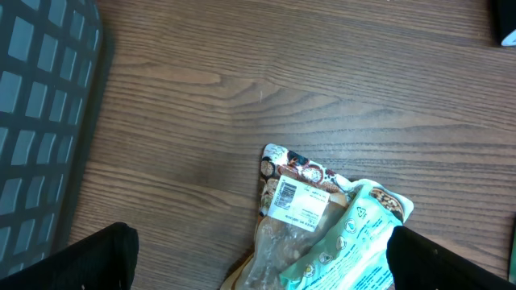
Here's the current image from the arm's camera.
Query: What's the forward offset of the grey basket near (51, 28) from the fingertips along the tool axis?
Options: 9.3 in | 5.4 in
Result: 5.4 in
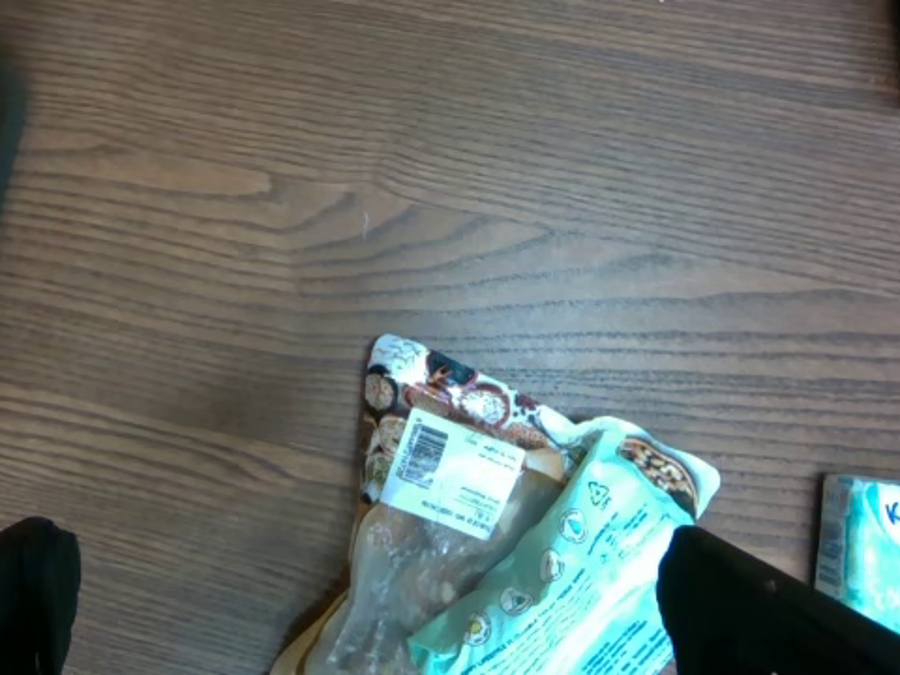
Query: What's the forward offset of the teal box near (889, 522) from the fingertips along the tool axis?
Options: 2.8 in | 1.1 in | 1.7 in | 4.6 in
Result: 4.6 in
